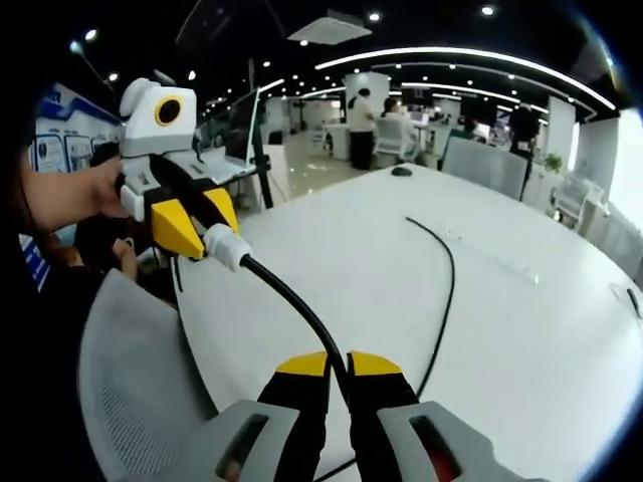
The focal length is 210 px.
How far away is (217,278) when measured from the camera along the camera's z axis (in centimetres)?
40.5

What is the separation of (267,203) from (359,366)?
789mm

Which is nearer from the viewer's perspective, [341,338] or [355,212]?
[341,338]

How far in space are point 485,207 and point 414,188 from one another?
0.950 ft

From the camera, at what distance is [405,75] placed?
4248 mm

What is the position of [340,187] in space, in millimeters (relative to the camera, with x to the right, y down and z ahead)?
(31, -236, 779)

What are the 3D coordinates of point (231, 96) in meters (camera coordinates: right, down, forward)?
(-2.667, -4.065, 4.092)

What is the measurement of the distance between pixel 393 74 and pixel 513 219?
6.29 meters

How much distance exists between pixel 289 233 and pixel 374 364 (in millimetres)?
470

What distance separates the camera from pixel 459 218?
21.88 inches

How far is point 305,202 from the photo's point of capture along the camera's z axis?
679 mm

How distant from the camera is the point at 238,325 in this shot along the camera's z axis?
12.23 inches

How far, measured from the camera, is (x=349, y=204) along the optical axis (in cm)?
64.4

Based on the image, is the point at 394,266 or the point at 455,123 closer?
the point at 394,266

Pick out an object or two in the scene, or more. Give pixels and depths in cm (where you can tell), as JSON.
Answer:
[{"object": "gland", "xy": [226, 246], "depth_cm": 11.0}, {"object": "cable", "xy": [302, 305]}]

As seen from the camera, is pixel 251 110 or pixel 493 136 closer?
pixel 251 110

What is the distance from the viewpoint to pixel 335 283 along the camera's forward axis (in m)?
0.38

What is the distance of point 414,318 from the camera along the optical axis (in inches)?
12.00
